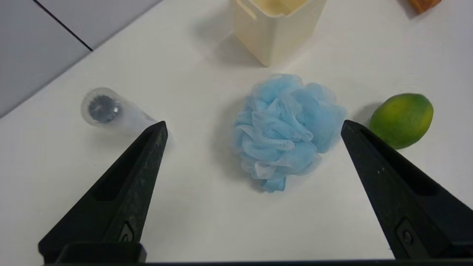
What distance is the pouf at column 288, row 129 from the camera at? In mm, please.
Estimated at 258 mm.
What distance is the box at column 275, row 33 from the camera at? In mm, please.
Estimated at 298 mm.
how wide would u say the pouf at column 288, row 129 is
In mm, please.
Around 138 mm, I'd say.
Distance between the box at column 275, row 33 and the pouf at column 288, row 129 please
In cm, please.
I get 12.9 cm.
